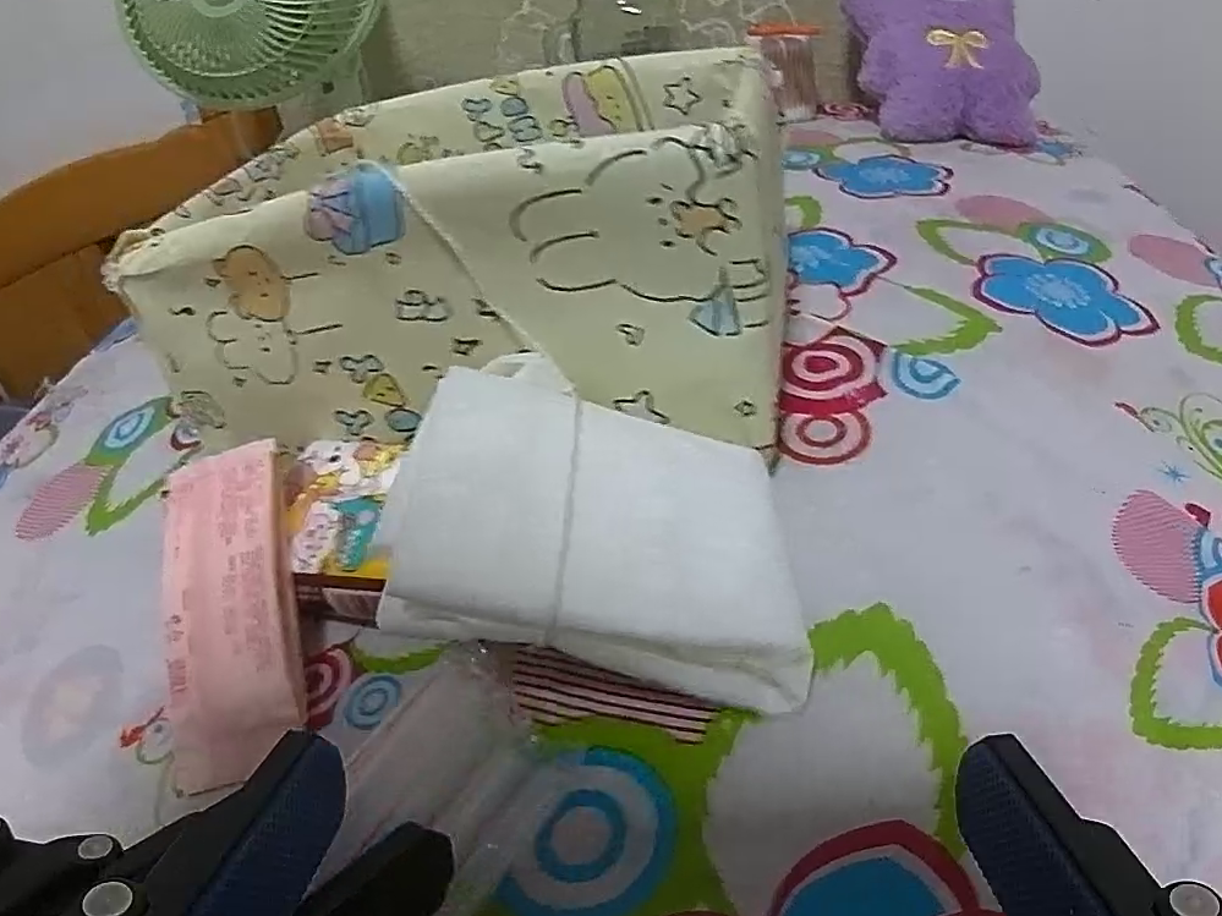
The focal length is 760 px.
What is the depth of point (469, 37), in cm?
55.5
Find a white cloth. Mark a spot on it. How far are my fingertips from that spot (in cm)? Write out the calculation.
Where the fingertips would meet: pixel (655, 735), depth ≈ 12.9 cm
White cloth: pixel (542, 514), depth ≈ 14.0 cm
Forward = object depth - fingertip depth = 14.0 - 12.9 = 1.1 cm
Right of the fingertips ≈ -2.1 cm
Down from the fingertips ≈ -3.9 cm
Straight-line distance = √(forward² + right² + down²) = √(1.1² + (-2.1)² + (-3.9)²) = 4.6 cm
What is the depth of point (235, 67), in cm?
38.6
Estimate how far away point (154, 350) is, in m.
0.19
